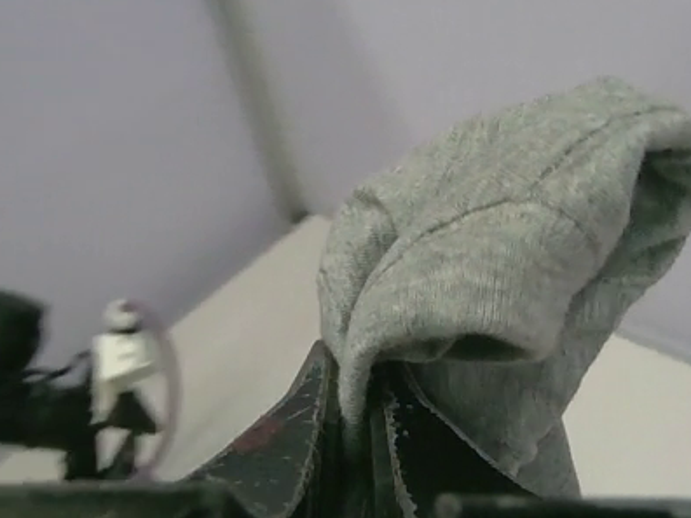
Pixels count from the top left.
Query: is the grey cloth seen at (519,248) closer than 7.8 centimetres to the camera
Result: No
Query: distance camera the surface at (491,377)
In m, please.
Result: Looks like 0.134 metres.
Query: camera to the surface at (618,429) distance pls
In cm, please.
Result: 70.7 centimetres.
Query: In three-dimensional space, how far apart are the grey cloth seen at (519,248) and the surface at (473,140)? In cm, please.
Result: Best guess: 3.2 centimetres.
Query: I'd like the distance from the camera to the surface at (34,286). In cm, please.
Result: Estimated at 89.7 centimetres.
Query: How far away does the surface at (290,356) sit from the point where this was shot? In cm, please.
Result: Depth: 89.7 centimetres.
